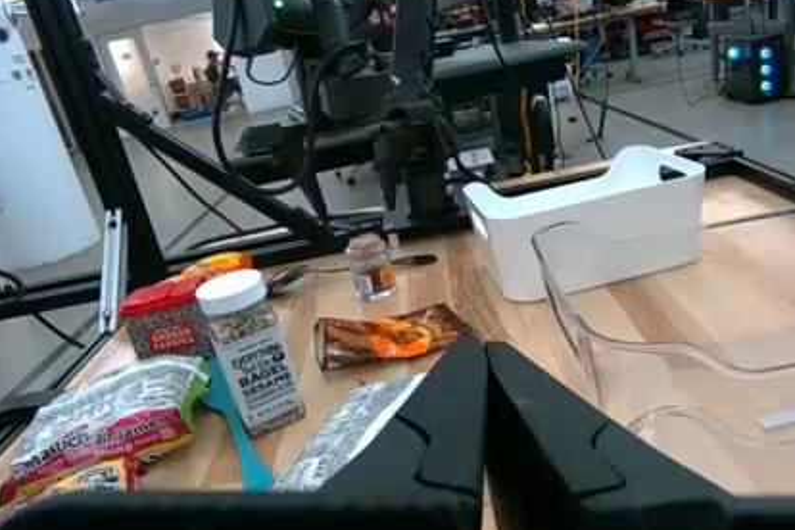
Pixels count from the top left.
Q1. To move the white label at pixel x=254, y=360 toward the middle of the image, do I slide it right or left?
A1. right

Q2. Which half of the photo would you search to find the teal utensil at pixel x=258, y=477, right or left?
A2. left

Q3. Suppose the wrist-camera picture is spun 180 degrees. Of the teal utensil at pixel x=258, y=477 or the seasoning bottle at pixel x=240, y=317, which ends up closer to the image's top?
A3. the teal utensil

